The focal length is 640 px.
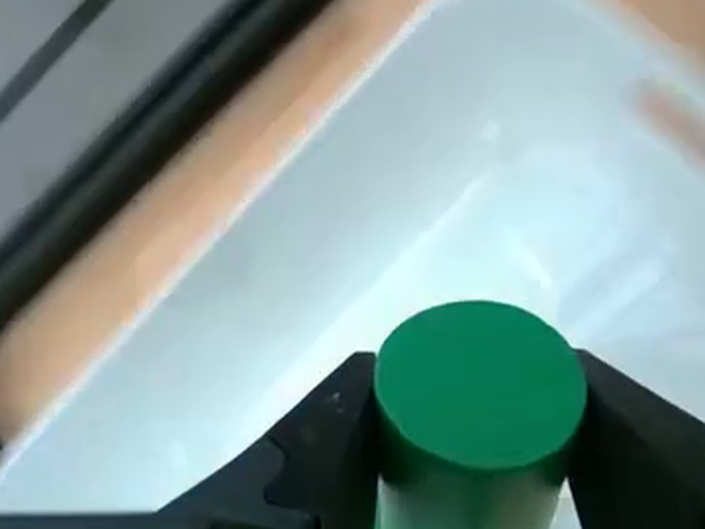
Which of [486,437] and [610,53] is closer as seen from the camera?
[486,437]

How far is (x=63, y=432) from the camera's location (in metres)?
0.165

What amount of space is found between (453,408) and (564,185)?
140 millimetres

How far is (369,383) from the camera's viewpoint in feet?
0.294

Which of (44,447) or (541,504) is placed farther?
(44,447)

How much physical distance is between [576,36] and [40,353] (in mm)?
242

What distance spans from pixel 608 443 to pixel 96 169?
23.2 centimetres

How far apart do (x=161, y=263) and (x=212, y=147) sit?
0.050 meters

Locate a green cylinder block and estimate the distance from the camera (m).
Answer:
(480, 398), 0.080 m

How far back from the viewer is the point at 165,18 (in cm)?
145.3

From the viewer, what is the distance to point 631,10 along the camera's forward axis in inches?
8.00

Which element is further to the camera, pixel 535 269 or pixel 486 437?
pixel 535 269

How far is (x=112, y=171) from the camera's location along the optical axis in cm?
25.8

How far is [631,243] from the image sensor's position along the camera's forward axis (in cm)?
19.0

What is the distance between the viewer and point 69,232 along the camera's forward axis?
26.6 centimetres

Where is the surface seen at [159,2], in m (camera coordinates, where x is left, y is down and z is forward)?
(0.429, -0.586, 1.468)

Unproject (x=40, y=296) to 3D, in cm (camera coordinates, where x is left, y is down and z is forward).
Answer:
(13.3, 1.4, 28.2)

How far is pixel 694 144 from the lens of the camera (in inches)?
7.36
